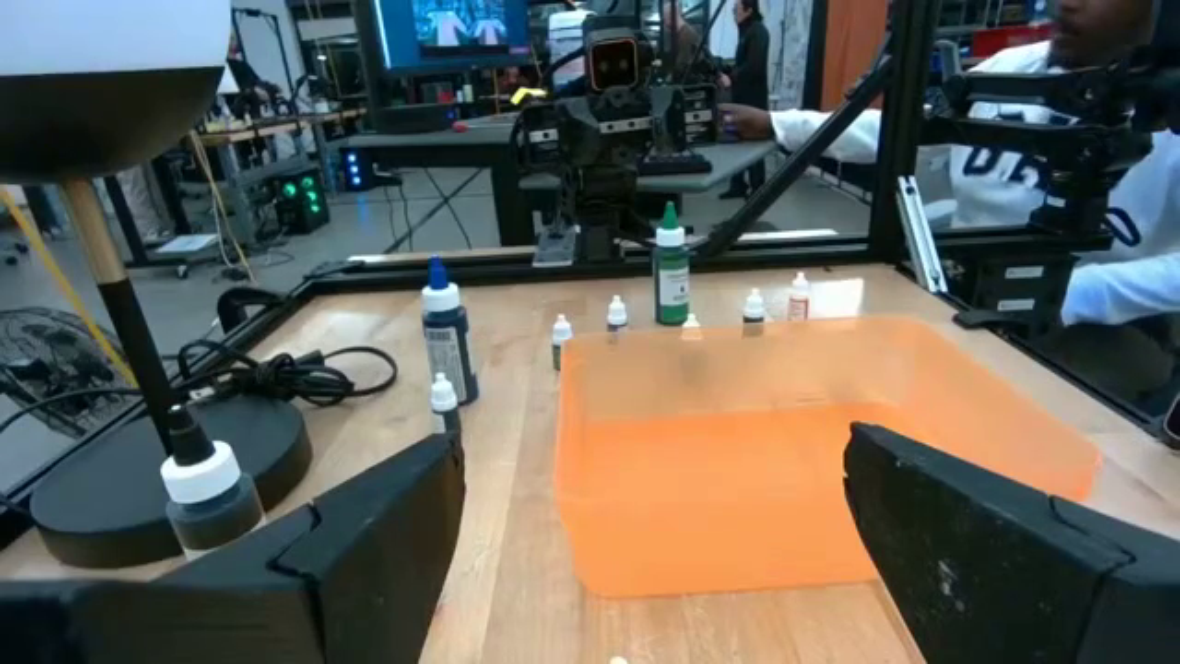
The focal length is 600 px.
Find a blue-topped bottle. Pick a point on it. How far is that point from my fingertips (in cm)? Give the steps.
Where the fingertips would meet: pixel (650, 442), depth: about 11.0 cm
Blue-topped bottle: pixel (445, 314), depth: about 44.7 cm
Forward = object depth - fingertip depth = 44.7 - 11.0 = 33.7 cm
Right of the fingertips: about -12.2 cm
Down from the fingertips: about -3.6 cm
Straight-line distance = sqrt(forward^2 + right^2 + down^2) = sqrt(33.7^2 + (-12.2)^2 + (-3.6)^2) = 36.0 cm
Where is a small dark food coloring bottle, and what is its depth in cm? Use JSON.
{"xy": [214, 513], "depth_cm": 24.5}
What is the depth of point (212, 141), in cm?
308.9
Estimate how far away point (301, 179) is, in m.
3.665
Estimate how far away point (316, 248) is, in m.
3.458
